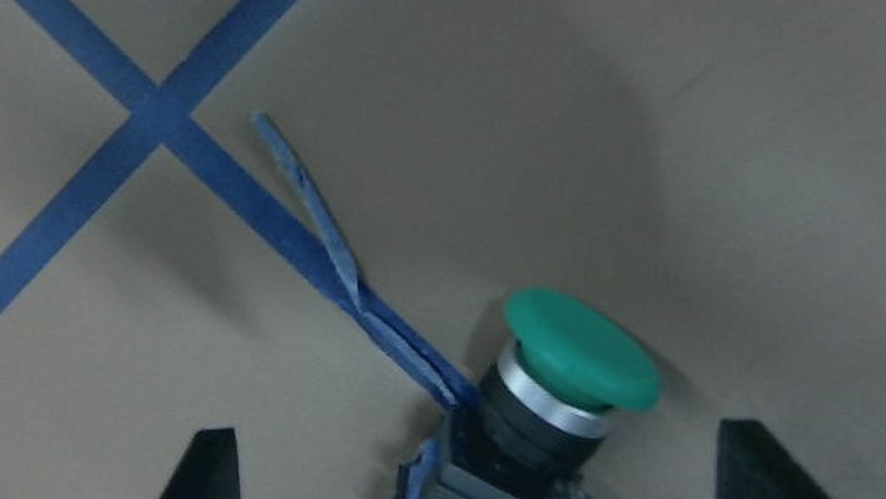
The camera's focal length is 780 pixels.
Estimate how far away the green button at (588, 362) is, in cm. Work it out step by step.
Physical size ≈ 3.8 cm
Endpoints: (506, 307), (652, 405)
Apparent size = sqrt((652 - 506)^2 + (405 - 307)^2) = 176 px
Distance = focal length * physical size / apparent size = 780 * 3.8 / 176 = 16.8 cm
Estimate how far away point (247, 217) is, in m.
0.199
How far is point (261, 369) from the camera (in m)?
0.206
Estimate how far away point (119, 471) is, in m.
0.212
